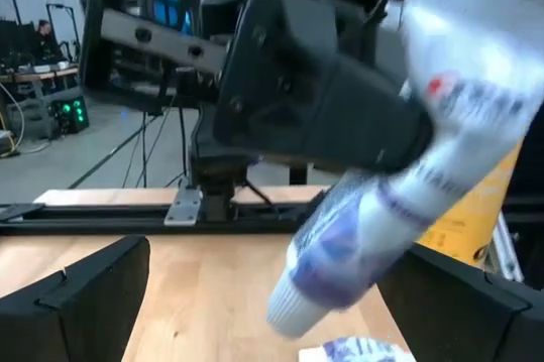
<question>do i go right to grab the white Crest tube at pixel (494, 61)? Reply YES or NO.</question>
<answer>YES.</answer>
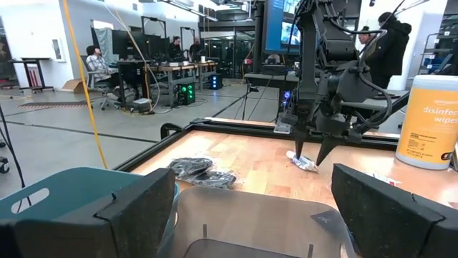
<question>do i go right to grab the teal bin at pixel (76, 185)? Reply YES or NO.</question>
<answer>NO.</answer>
